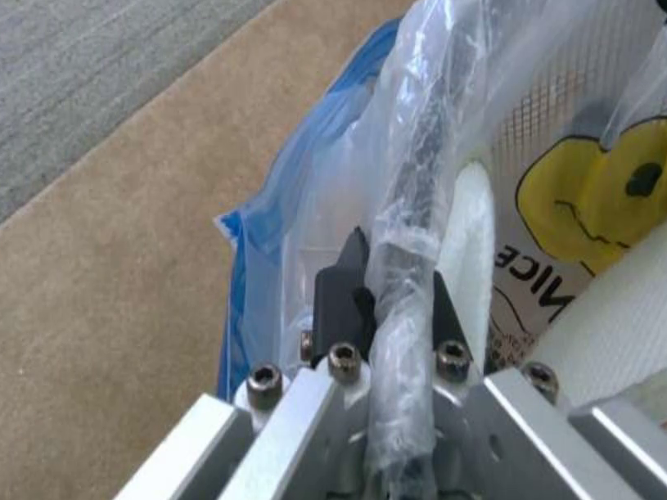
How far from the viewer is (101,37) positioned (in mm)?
679

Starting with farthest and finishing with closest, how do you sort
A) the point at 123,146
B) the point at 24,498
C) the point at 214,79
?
the point at 214,79, the point at 123,146, the point at 24,498

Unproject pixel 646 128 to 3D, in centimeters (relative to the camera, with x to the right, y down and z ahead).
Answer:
(12.2, -3.6, 15.5)

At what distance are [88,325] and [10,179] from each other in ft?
0.705

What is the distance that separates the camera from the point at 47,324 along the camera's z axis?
452mm

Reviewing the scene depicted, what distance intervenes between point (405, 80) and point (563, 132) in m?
0.082

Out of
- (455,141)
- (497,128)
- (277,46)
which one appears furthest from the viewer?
(277,46)

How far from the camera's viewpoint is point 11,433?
39.9cm

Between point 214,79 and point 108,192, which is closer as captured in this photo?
point 108,192

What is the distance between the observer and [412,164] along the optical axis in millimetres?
117

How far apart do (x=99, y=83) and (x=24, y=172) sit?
156mm

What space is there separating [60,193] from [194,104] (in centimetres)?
21.3

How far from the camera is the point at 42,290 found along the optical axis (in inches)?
18.46

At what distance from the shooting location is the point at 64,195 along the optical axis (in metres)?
0.531

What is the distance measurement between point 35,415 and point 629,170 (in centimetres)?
51.8

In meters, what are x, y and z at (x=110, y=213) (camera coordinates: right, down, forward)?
(-0.294, -0.036, 0.529)

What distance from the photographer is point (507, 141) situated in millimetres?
167

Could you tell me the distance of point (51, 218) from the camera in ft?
1.681

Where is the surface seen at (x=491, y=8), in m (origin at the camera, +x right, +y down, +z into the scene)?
(0.053, -0.060, 0.134)

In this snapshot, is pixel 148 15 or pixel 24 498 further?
pixel 148 15

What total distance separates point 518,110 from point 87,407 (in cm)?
45.5

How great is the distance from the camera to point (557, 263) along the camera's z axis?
20.0 centimetres

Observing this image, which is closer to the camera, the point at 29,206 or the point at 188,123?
the point at 29,206
